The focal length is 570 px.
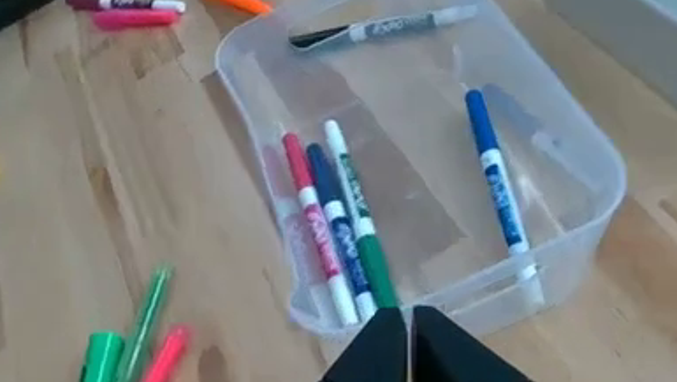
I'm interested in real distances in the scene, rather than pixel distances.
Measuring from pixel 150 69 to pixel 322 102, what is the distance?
0.163m

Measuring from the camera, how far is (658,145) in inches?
11.80

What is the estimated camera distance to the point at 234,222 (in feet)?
1.162

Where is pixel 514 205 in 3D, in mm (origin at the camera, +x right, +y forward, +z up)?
(90, 290, -7)

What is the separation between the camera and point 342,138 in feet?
1.162

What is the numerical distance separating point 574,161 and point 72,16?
1.524 ft

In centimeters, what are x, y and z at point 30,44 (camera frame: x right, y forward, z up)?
(-28.1, 53.9, 13.2)

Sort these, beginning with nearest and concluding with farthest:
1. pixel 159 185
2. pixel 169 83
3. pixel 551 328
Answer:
1. pixel 551 328
2. pixel 159 185
3. pixel 169 83

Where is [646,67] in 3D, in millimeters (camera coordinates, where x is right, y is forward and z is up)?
(171, 315, 68)

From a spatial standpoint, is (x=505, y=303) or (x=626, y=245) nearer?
(x=505, y=303)

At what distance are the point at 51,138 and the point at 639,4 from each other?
1.352ft

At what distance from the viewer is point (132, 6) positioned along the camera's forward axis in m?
0.511

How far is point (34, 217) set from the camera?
40.9 centimetres

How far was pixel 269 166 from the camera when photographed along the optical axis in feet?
1.212

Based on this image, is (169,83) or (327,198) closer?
(327,198)

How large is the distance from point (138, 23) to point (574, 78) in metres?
0.359

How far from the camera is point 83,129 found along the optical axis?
448mm

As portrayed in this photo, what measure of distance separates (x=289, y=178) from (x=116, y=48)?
23.6 centimetres

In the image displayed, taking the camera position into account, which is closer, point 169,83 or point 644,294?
point 644,294

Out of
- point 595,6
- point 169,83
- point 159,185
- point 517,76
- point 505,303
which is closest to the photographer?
point 505,303

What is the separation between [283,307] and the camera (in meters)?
0.311

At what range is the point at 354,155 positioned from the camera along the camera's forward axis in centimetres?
35.5

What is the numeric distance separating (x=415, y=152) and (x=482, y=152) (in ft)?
0.143
